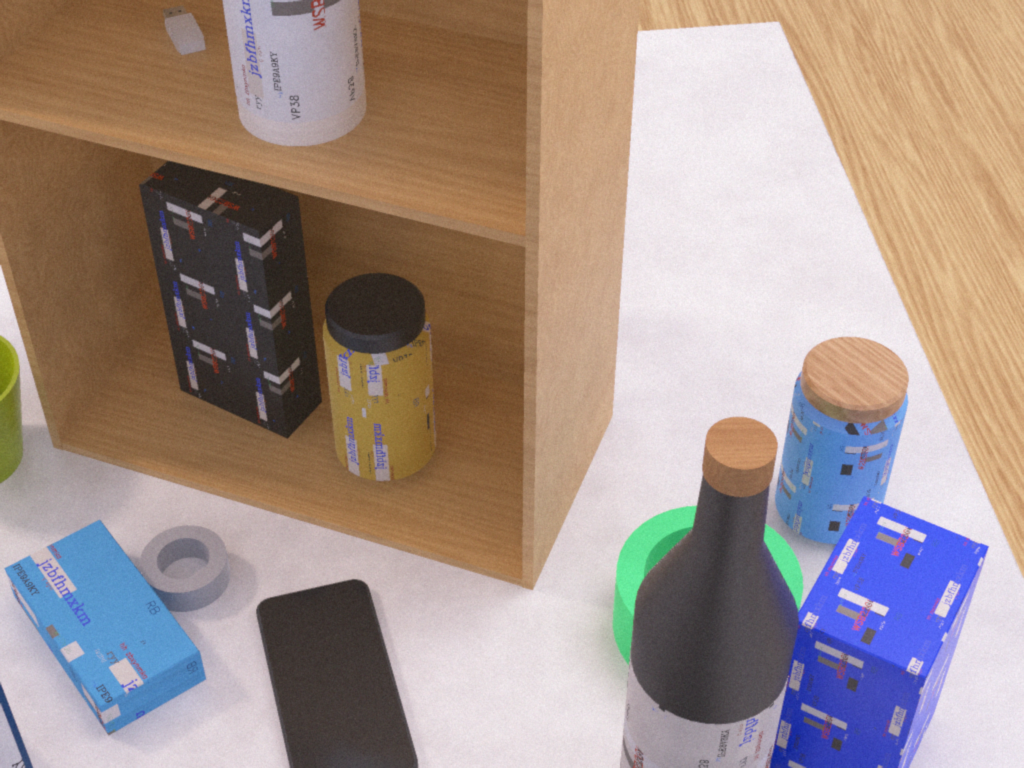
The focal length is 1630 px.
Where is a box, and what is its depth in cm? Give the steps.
Location: (105, 626)
Edges: (56, 657), (153, 591)
Size in pixels = √((153 - 56)² + (657 - 591)²) = 117 px
Real size ≈ 6.6 cm
Depth = focal length · real size / size in pixels = 1630 · 6.6 / 117 = 91.9 cm
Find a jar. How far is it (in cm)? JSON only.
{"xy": [380, 376], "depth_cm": 97.6}
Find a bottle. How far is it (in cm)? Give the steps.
Location: (714, 622)
Edges: (638, 588), (795, 603)
Size in pixels = √((795 - 638)² + (603 - 588)²) = 158 px
Real size ≈ 7.2 cm
Depth = focal length · real size / size in pixels = 1630 · 7.2 / 158 = 74.3 cm
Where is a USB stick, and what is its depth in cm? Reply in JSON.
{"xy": [183, 30], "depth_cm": 91.6}
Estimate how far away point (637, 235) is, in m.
1.236
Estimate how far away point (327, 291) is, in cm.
111.8
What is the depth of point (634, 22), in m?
0.874
